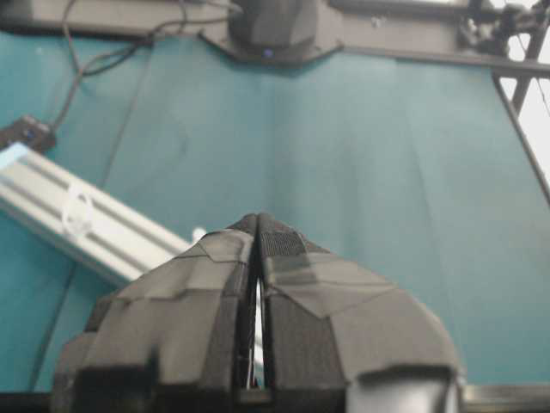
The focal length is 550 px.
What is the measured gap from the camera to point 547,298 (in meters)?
0.493

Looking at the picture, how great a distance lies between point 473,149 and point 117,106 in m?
0.420

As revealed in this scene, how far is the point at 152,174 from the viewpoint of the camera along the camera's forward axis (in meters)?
0.568

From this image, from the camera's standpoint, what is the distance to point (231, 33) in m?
0.749

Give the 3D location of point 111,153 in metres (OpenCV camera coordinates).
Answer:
(-0.164, -0.052, 0.585)

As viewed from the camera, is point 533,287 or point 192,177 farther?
point 192,177

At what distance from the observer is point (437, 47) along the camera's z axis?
2.605 feet

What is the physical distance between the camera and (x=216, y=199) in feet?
1.804

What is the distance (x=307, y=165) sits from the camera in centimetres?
59.4

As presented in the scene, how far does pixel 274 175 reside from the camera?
1.898 feet

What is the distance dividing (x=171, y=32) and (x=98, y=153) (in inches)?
10.52

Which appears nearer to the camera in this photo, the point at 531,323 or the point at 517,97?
the point at 531,323

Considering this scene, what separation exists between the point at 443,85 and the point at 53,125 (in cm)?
49.2

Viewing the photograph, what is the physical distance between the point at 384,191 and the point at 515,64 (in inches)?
14.05

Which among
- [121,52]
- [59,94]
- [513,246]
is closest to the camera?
[513,246]

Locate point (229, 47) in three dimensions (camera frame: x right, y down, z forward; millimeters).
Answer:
(-48, -206, 729)

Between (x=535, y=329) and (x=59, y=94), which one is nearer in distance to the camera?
(x=535, y=329)

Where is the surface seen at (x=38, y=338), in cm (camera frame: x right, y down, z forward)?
(-17.9, 10.7, 43.1)

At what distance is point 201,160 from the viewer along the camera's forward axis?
23.16 inches

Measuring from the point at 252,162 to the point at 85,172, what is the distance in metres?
0.174

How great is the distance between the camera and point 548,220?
563 mm

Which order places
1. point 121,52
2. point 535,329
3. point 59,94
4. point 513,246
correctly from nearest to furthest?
1. point 535,329
2. point 513,246
3. point 59,94
4. point 121,52

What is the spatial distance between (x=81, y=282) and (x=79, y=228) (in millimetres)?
47
